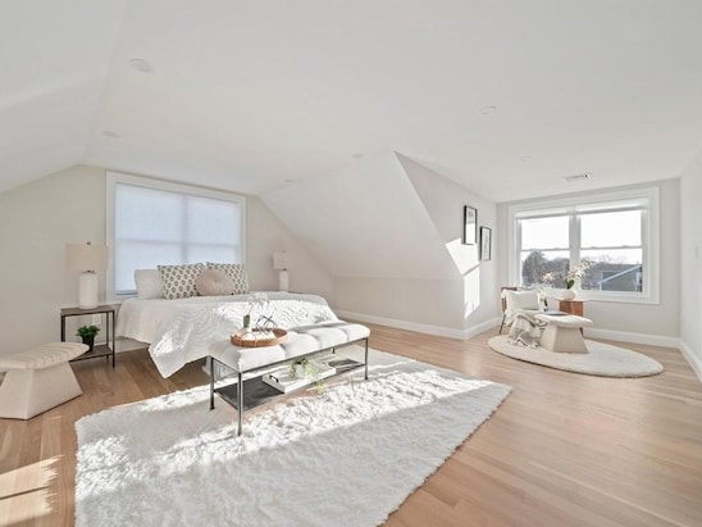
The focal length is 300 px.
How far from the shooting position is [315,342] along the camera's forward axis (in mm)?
2320

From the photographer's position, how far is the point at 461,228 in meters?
4.60

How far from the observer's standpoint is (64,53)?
1458mm

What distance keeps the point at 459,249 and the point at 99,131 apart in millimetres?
4395

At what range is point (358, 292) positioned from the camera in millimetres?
5958

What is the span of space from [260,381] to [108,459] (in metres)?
1.00

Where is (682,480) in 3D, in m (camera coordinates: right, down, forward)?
(1.66, 1.10, 1.67)

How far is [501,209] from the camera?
19.1 feet

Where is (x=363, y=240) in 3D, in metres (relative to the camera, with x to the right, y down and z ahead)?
(0.17, -0.37, 4.96)

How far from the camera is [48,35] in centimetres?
128

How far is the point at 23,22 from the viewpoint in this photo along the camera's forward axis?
1.14 m

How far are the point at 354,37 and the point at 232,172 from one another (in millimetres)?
2667

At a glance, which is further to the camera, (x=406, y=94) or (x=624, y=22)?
(x=406, y=94)

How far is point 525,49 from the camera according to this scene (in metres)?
1.78

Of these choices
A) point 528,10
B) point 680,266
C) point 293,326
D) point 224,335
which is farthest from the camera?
point 680,266

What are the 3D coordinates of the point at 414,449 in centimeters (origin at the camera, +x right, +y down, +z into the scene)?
(36, 108, 178)

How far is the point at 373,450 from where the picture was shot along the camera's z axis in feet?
5.71

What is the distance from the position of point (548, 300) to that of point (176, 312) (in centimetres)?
543

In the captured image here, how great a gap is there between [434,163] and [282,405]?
10.1ft

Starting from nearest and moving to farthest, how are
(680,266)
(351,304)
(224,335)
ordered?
1. (224,335)
2. (680,266)
3. (351,304)

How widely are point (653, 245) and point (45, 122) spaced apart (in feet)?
22.4

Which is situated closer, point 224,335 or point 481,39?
point 481,39
